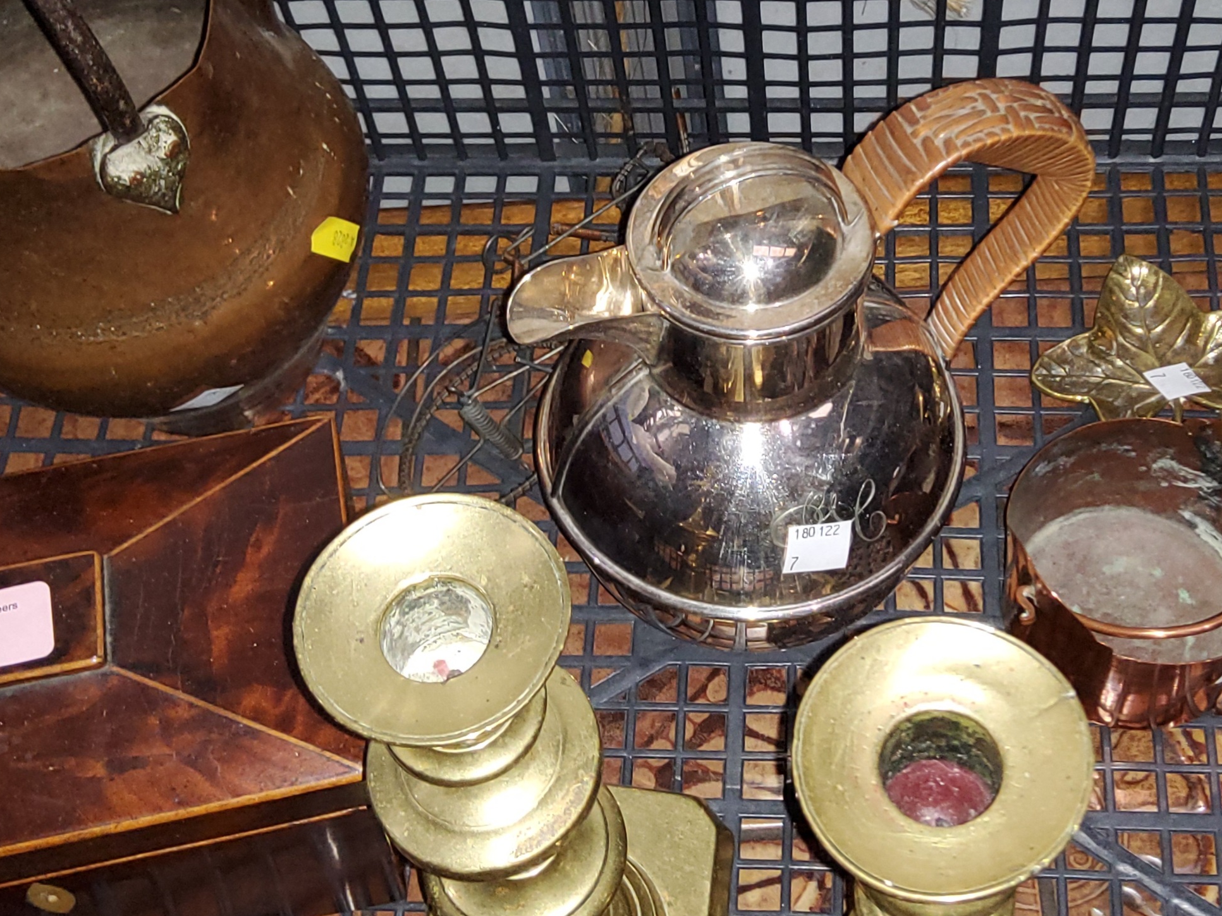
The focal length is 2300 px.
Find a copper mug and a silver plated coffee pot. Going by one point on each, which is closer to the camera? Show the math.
Copper mug: at (1149, 561), depth ≈ 98.6 cm
Silver plated coffee pot: at (777, 369), depth ≈ 83.2 cm
Compare the depths: 83.2 < 98.6
Answer: silver plated coffee pot
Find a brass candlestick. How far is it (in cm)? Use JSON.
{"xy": [512, 794], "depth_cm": 74.5}
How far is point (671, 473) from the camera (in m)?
0.882
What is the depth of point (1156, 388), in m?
1.023
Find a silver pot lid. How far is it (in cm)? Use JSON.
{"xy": [748, 239], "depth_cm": 82.0}
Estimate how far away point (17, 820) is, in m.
0.853
